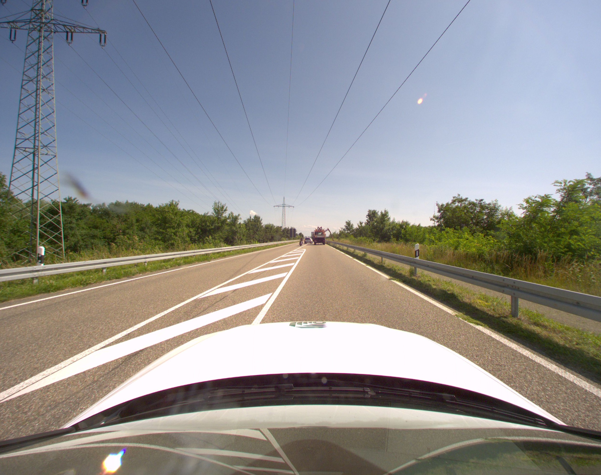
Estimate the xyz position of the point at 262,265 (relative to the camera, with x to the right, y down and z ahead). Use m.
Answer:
(-2.32, 1.59, 12.40)

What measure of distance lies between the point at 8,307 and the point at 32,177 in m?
34.4

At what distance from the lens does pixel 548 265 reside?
281 inches

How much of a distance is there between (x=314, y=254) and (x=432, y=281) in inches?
517

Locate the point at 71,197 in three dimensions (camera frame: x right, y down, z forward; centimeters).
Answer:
(-4372, -707, 4217)

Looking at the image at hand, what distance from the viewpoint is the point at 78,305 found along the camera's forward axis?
5.27 m

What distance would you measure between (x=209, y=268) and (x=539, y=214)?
15.7 m

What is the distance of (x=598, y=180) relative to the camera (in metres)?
13.8

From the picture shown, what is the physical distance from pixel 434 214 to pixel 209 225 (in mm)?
27804

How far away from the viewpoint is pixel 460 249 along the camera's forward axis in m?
11.8

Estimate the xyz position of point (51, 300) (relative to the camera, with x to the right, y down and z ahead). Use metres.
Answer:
(-6.36, 1.59, 5.65)

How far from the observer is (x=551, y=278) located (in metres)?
6.38

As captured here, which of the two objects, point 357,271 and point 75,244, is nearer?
point 357,271

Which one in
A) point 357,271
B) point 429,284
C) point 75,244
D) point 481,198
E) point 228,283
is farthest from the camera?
point 75,244

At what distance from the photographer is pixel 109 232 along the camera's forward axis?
5798 cm

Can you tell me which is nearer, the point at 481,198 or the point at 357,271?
the point at 357,271

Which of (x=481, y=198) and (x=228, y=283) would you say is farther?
(x=481, y=198)

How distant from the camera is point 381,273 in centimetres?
930

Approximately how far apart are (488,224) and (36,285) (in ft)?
97.4

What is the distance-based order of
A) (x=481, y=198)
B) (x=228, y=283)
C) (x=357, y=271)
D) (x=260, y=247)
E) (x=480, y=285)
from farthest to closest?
(x=260, y=247) → (x=481, y=198) → (x=357, y=271) → (x=228, y=283) → (x=480, y=285)

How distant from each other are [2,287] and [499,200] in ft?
103

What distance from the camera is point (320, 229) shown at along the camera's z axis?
4849cm

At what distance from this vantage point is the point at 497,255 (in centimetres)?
915
